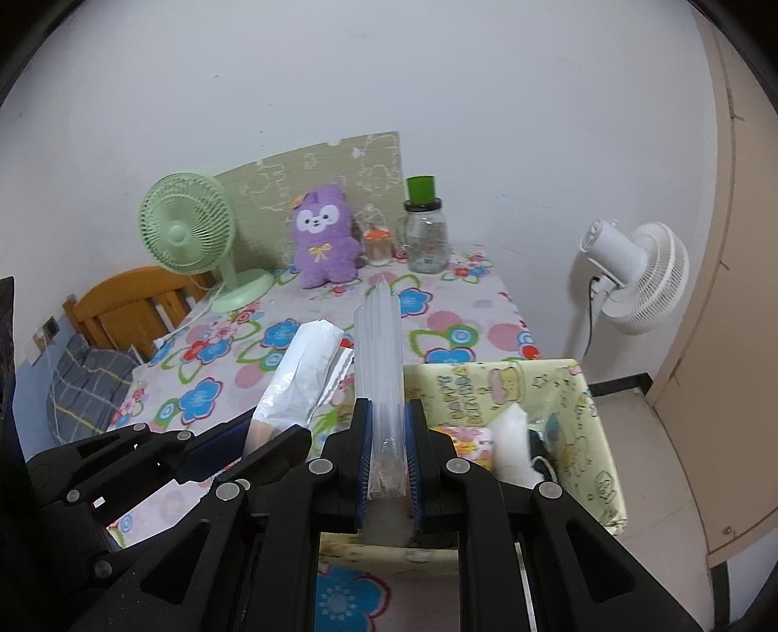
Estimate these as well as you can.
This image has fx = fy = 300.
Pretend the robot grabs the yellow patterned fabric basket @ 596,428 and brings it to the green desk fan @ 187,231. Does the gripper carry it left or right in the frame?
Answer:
Left.
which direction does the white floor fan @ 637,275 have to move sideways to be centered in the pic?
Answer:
Left.
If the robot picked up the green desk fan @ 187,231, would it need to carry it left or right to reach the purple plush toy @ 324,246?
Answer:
Right.
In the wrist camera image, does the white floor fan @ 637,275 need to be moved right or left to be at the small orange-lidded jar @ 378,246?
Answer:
Left.
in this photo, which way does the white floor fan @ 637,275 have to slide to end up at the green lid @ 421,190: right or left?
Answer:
Left.
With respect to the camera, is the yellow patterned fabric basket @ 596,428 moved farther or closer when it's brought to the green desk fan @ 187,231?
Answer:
Farther.
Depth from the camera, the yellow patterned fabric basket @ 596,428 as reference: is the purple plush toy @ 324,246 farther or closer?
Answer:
Farther.
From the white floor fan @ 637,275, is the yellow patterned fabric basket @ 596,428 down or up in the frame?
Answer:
Down.
